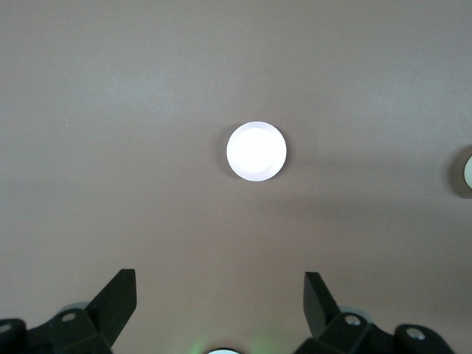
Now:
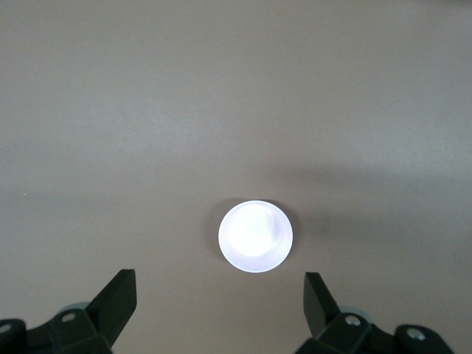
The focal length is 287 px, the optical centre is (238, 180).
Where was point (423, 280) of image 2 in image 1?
[392, 190]
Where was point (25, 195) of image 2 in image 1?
[68, 125]
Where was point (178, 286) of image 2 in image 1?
[195, 198]
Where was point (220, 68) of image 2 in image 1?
[225, 13]
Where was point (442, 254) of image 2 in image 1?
[408, 168]
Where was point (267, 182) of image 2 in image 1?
[265, 110]
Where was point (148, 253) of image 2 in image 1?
[170, 171]
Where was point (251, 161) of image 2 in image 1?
[252, 93]
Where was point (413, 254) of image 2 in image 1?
[384, 169]
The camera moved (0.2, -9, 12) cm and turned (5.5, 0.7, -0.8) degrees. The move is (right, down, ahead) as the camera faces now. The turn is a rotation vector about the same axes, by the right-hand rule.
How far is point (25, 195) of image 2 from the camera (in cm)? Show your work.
Match in image 1: (68, 125)
Lens distortion: small
Without the rotation = (68, 125) rotated by (-5.5, -0.7, 0.8) degrees = (66, 150)
Shift in y = 150 − 195 = -45 px
Pixels from centre = 150 − 180 = -30 px
Depth = (focal length × move down − pixels from centre × move ahead) / shift = (287 × (-9) − (-30) × 12) / (-45) = (-2583 − (-360)) / (-45) = -2223 / (-45) = 49.4 cm
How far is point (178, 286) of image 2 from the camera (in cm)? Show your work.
Match in image 1: (195, 198)
Lens distortion: small
Without the rotation = (195, 198) rotated by (-5.5, -0.7, 0.8) degrees = (190, 225)
Shift in y = 225 − 286 = -61 px
Pixels from centre = 225 − 180 = 45 px
Depth = (focal length × move down − pixels from centre × move ahead) / shift = (287 × (-9) − 45 × 12) / (-61) = (-2583 − 540) / (-61) = -3123 / (-61) = 51.2 cm
